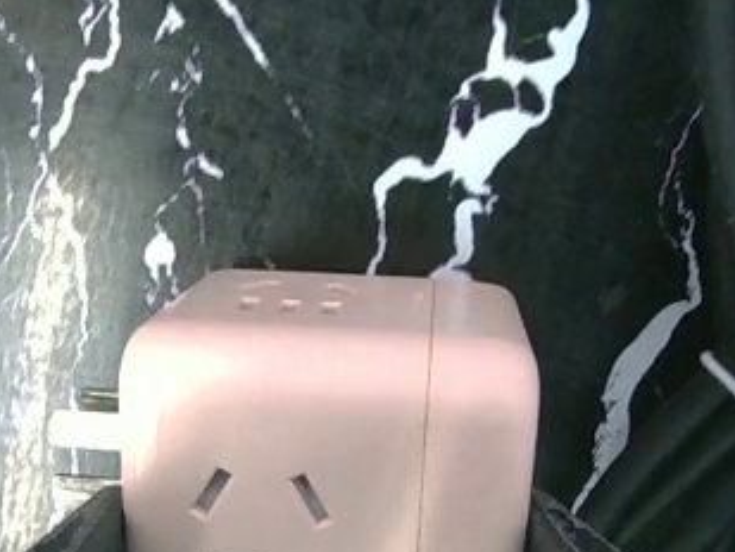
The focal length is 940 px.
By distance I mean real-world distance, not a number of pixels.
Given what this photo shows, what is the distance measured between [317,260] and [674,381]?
71mm

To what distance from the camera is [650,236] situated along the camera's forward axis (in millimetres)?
172

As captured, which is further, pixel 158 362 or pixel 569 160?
pixel 569 160

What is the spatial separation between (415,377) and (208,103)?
0.077 metres

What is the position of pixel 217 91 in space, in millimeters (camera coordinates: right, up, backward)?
(-27, 33, -173)

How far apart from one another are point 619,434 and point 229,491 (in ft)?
0.283

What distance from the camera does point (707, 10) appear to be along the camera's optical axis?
15.3 cm

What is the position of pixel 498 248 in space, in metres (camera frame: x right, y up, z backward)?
(0.024, 0.005, -0.174)

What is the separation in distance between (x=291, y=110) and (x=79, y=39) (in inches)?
1.61

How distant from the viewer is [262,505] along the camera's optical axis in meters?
0.124

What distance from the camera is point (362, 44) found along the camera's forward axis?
0.170 m

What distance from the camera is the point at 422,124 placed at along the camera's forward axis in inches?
6.75

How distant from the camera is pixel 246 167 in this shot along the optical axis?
0.575ft

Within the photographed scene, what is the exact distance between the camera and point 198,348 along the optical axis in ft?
0.408

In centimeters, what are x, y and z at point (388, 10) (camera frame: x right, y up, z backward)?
(0.4, 4.6, -16.9)

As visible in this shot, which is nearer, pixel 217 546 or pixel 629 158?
pixel 217 546

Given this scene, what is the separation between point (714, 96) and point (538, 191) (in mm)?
34

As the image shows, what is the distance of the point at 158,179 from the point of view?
0.177 metres

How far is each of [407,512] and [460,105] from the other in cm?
7.9

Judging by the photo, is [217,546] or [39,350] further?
[39,350]

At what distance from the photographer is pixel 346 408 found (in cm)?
12.1
